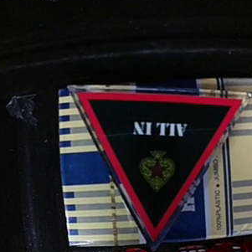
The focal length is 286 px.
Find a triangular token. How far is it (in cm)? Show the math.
Pixel: (158, 159)
Edges: (152, 247), (158, 94)
Span in pixels = √((158 − 152)² + (247 − 94)²) = 153 px
Real span ≈ 5.5 cm
Distance = focal length × real span ÷ span in pixels = 286 × 5.5 ÷ 153 = 10.3 cm
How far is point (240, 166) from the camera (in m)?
0.111
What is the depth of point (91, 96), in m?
0.099
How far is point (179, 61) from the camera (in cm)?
10.4
